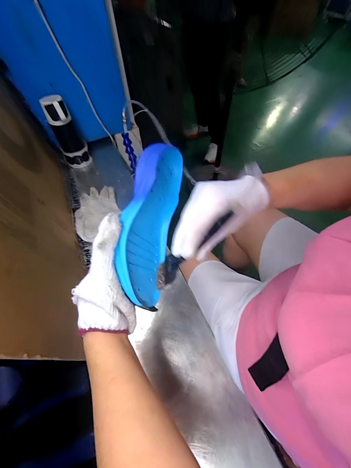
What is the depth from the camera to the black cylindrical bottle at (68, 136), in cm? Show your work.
Edges: (48, 95), (84, 168)
Physical span parallel to the image plane ≈ 24.8 cm
Apparent span = √((84 - 48)² + (168 - 95)²) = 81 px
Focal length ≈ 210 px
Distance = focal length × physical span / apparent span = 210 × 24.8 / 81 = 64.3 cm
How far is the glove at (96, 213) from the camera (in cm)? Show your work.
Edges: (92, 187), (92, 242)
Physical span parallel to the image plane ≈ 15.6 cm
Apparent span = 242 - 187 = 55 px
Distance = focal length × physical span / apparent span = 210 × 15.6 / 55 = 59.6 cm
